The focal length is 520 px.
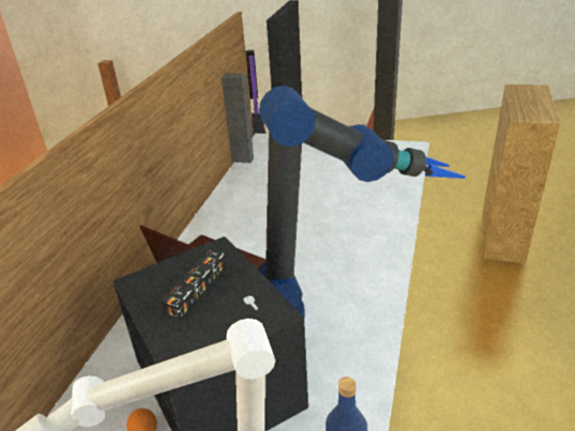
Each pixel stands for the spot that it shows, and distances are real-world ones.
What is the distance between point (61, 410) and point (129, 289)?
16.32 inches

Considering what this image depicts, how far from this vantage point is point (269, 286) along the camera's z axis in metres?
1.160

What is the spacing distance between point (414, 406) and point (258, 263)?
84.6 centimetres

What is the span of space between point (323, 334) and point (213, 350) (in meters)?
0.769

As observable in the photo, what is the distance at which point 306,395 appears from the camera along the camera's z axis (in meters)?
1.202

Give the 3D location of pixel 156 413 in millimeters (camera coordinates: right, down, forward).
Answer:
(-314, 478, 1223)

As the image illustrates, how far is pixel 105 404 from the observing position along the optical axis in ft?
2.511

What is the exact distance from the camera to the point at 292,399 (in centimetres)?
118.0

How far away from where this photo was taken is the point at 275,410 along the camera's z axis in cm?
116.3

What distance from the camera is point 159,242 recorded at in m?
1.536

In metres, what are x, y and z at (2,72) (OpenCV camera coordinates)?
(-1.341, -0.678, 2.293)

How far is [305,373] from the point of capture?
116.1 centimetres

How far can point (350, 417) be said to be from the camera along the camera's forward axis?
94.5cm

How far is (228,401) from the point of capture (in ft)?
3.475

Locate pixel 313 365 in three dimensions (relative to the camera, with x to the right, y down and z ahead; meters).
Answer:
(0.062, 0.379, 1.335)

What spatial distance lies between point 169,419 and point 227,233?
2.482 ft
